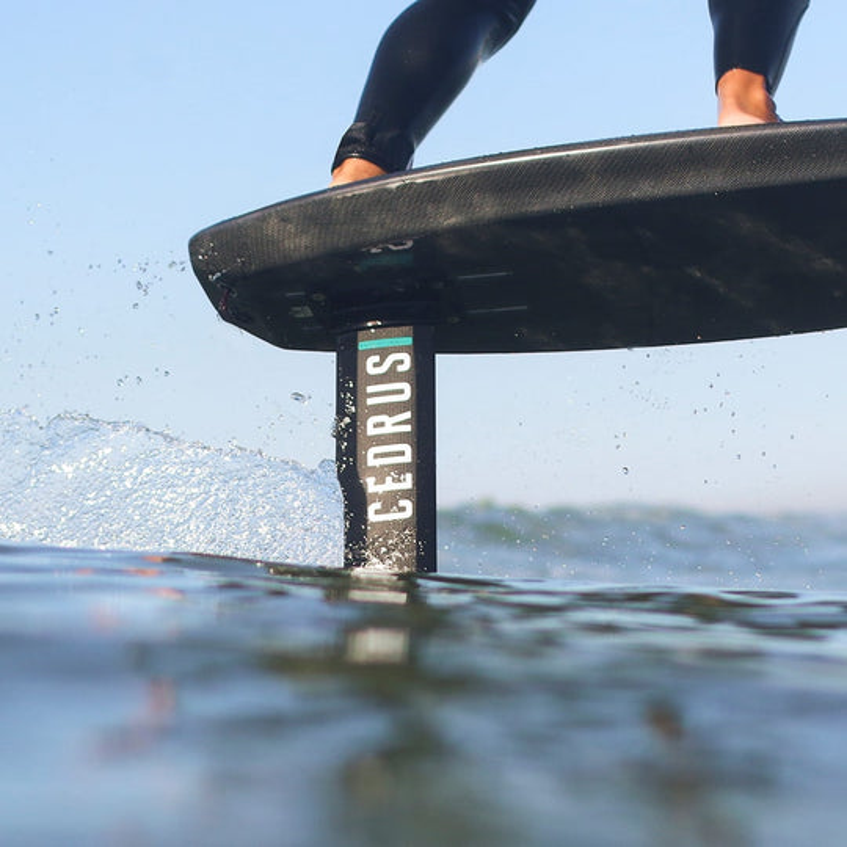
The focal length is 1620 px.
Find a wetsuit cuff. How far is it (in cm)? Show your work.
Position in the image: (375, 148)
Endpoints: (341, 141), (413, 154)
Apparent size = sqrt((413 - 341)^2 + (154 - 141)^2) = 73 px
True size ≈ 9.5 cm
Depth = focal length * true size / apparent size = 1620 * 9.5 / 73 = 210.8 cm
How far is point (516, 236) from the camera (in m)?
1.880
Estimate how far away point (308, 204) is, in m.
1.957
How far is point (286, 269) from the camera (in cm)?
202.3
